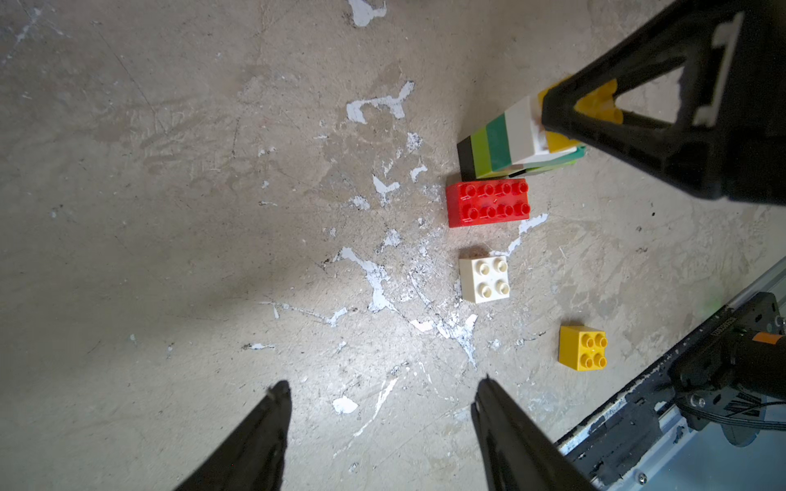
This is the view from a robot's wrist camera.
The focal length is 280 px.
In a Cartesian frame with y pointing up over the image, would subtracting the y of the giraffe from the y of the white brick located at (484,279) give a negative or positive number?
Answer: negative
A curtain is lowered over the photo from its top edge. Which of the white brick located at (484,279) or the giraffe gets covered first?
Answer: the giraffe
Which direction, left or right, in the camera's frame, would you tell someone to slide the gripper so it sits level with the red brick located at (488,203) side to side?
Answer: right
